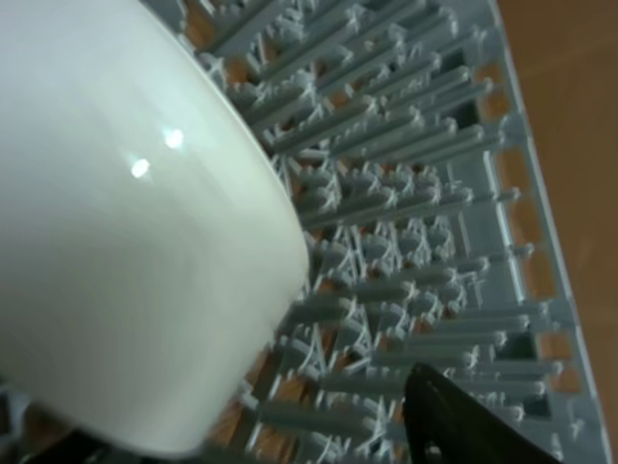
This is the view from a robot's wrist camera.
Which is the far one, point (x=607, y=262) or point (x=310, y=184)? Point (x=607, y=262)
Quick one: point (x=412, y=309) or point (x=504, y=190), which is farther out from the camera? Point (x=504, y=190)
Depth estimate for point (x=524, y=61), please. Roughly 62.2 centimeters
